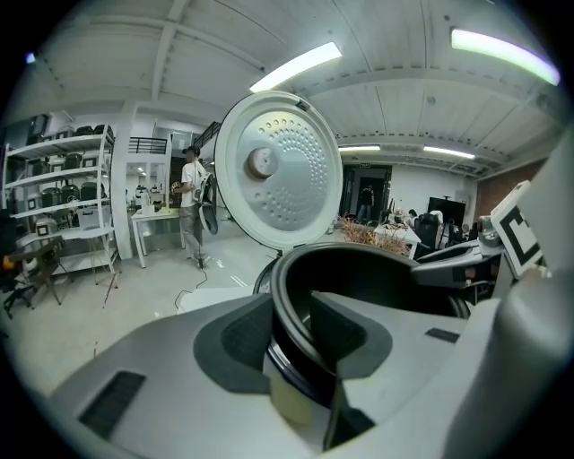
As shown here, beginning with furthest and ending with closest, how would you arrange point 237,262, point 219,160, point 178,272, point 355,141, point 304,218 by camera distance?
point 355,141 > point 237,262 > point 178,272 > point 304,218 > point 219,160

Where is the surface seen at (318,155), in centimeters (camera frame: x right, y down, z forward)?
(5.6, -14.4, 24.7)

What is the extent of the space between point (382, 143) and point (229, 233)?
4427 mm

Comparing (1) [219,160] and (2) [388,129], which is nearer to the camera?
(1) [219,160]

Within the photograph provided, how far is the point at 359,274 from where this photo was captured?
0.17 m

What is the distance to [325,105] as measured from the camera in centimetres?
195.3

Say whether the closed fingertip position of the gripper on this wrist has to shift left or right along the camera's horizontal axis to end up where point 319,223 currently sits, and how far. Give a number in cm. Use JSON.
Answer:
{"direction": "right", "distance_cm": 5.2}

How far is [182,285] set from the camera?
130.9cm

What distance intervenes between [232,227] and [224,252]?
4.686ft

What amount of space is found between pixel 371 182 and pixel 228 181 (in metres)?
5.45

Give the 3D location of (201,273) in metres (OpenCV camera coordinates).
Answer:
(-1.237, 0.637, 1.620)

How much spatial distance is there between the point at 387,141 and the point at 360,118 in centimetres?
96.7

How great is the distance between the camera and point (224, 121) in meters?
0.12

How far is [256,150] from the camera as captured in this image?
6.43 inches

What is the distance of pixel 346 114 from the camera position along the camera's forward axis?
210.3cm

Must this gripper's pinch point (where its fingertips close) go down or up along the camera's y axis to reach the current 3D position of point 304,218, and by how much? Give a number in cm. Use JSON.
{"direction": "up", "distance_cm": 7.2}

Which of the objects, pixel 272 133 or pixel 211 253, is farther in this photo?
pixel 211 253

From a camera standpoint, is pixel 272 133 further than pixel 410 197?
No

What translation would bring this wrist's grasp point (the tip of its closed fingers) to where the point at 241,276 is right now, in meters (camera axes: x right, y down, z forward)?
(-0.685, 0.619, 1.636)

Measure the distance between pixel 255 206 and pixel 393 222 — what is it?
2947mm

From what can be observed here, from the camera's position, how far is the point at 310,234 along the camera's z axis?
0.26m

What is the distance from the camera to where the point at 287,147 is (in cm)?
19.9

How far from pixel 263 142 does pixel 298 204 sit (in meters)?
0.12

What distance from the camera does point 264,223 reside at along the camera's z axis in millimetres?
193

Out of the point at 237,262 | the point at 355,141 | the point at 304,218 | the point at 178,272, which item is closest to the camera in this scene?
the point at 304,218

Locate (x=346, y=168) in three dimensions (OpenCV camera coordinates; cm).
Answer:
(216.9, -233.6, 479.6)

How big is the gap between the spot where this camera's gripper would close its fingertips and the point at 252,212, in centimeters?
11.7
